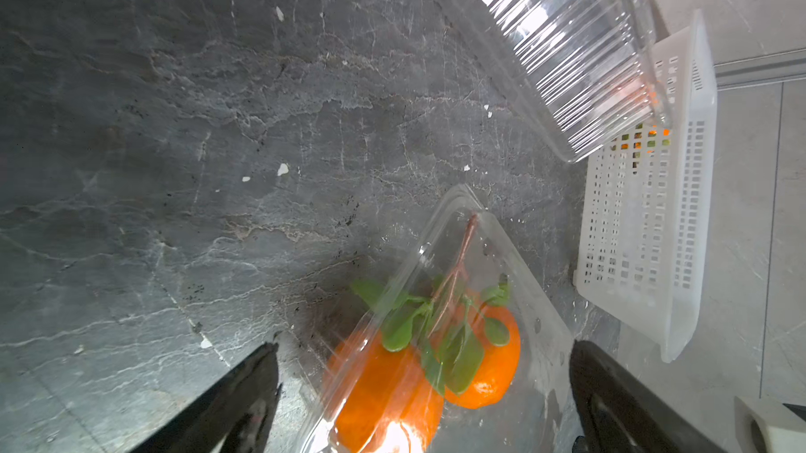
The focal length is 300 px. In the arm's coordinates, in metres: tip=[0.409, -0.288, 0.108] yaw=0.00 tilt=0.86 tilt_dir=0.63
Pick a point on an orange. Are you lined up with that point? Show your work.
Orange: at (388, 421)
Going straight down, the gripper lands at: (312, 295)
Offset right in the image ≈ 0.005 m
Offset up in the image ≈ -0.034 m
Image right, in the arm's axes = (cos(yaw), sin(yaw)) = (cos(0.00), sin(0.00)) = (1.000, 0.000)
Image up, in the arm's axes = (-sin(yaw), cos(yaw)) = (0.000, 1.000)
Move = offset right × image right + offset up × image up = 0.005 × (1.000, 0.000) + (-0.034) × (0.000, 1.000) = (0.005, -0.034) m
Target = tip + move = (0.409, -0.288) + (0.005, -0.034) = (0.414, -0.322) m
Distance to move = √(0.005² + (-0.034)²) = 0.034 m
Lined up (within 0.02 m)? 0.034 ≥ 0.02, so no
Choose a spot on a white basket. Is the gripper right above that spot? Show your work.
White basket: at (643, 238)
Going straight down, the gripper lands at: (312, 295)
Offset right in the image ≈ 0.322 m
Offset up in the image ≈ 0.005 m
Image right, in the arm's axes = (cos(yaw), sin(yaw)) = (cos(0.00), sin(0.00)) = (1.000, 0.000)
Image up, in the arm's axes = (-sin(yaw), cos(yaw)) = (0.000, 1.000)
Move = offset right × image right + offset up × image up = 0.322 × (1.000, 0.000) + 0.005 × (0.000, 1.000) = (0.322, 0.005) m
Target = tip + move = (0.409, -0.288) + (0.322, 0.005) = (0.731, -0.283) m
Distance to move = √(0.322² + 0.005²) = 0.322 m
Lined up (within 0.02 m)? 0.322 ≥ 0.02, so no
